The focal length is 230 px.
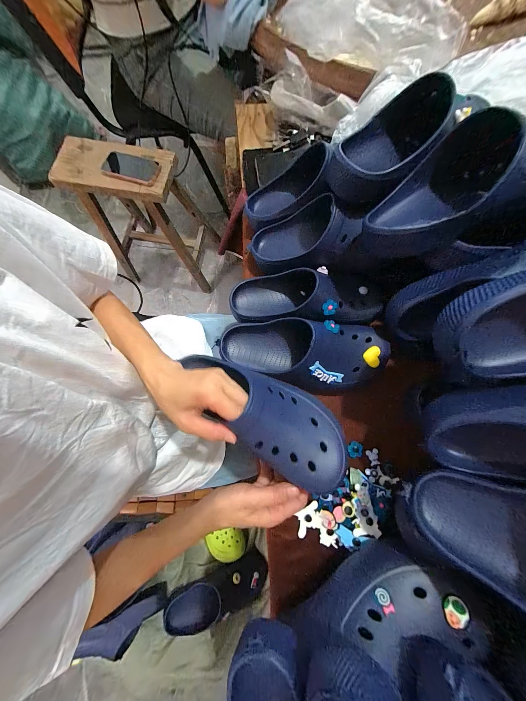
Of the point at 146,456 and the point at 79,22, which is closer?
the point at 146,456

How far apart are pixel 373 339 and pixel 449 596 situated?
32.5cm

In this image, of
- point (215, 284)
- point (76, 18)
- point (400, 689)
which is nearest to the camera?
point (400, 689)

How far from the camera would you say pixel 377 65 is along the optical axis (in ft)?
1.328

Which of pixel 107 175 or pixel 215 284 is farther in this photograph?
pixel 215 284

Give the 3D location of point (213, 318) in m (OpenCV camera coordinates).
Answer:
(-0.122, -0.077, 0.562)

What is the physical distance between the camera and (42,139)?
1218 millimetres

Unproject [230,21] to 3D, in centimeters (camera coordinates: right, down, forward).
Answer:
(-7.1, -71.5, 50.0)

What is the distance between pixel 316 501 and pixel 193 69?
121.0 cm

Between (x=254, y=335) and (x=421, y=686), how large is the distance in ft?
1.413

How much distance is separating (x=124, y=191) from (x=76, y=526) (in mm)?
849

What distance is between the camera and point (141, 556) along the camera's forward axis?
28.4cm

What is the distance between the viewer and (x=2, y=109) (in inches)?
43.87

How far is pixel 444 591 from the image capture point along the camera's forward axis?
273mm

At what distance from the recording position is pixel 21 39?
3.304ft

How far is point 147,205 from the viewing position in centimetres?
72.6

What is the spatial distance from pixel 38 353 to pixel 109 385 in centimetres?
8.9

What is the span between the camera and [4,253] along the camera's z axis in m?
0.194

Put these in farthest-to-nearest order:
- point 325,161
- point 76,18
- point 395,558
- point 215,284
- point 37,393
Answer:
point 76,18
point 215,284
point 325,161
point 395,558
point 37,393

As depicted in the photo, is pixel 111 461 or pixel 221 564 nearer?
pixel 111 461

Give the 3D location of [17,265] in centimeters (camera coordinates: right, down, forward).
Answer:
(-21.6, -7.5, 20.3)

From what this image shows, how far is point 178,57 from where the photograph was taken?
711 millimetres

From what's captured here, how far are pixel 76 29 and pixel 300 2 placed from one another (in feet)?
7.756
